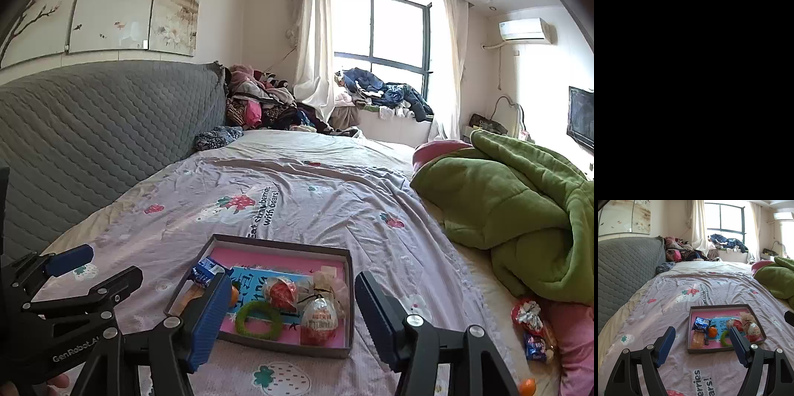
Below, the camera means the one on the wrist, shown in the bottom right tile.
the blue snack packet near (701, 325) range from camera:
31.9 cm
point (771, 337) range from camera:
27.0 cm
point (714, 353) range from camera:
27.2 cm
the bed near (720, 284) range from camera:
68.8 cm
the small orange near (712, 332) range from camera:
32.2 cm
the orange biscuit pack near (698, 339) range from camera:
29.9 cm
